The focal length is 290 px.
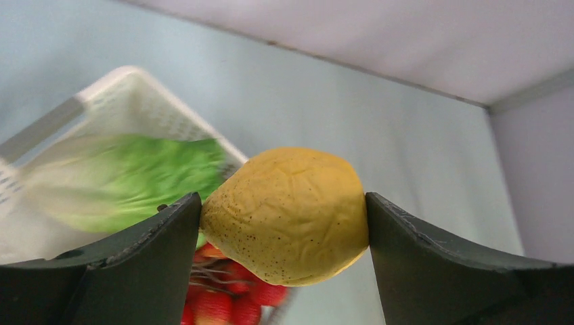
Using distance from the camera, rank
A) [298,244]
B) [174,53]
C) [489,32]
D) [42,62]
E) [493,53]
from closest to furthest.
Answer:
[298,244] → [42,62] → [174,53] → [489,32] → [493,53]

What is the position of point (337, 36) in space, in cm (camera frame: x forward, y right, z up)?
(51.3, 8.5, 22.4)

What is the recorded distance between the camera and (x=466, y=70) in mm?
643

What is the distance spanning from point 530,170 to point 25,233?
39.24 inches

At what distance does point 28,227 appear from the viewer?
294 mm

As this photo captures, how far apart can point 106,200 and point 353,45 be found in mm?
474

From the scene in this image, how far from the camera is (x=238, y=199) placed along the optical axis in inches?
4.89

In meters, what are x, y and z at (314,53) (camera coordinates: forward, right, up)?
(0.553, 0.048, 0.207)

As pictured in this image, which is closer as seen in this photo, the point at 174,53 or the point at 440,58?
the point at 174,53

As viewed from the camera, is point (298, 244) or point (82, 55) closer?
point (298, 244)

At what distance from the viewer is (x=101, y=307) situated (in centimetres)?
6.5

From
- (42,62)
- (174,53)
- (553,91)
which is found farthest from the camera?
(553,91)

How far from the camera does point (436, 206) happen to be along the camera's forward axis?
589mm

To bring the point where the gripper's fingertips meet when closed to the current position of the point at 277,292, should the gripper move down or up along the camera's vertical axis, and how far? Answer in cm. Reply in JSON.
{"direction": "down", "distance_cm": 11.4}

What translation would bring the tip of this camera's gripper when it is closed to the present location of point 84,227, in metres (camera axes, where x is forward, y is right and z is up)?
(0.111, -0.183, -0.039)

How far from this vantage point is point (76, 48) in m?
0.37

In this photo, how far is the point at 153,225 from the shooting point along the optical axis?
3.88 inches

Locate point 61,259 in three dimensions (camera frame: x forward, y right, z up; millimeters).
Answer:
(68, -53, -23)

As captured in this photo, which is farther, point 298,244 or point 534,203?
point 534,203

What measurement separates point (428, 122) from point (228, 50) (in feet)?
1.52

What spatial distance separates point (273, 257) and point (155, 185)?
19.5 centimetres

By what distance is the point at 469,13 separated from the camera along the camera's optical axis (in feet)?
1.58

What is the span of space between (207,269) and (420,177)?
1.517ft

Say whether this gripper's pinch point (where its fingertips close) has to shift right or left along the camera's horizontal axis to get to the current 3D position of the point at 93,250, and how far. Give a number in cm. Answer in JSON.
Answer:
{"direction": "left", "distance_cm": 5.1}

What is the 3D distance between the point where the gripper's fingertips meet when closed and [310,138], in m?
0.35

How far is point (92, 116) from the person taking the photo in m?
0.30

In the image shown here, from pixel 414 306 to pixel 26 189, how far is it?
36.9cm
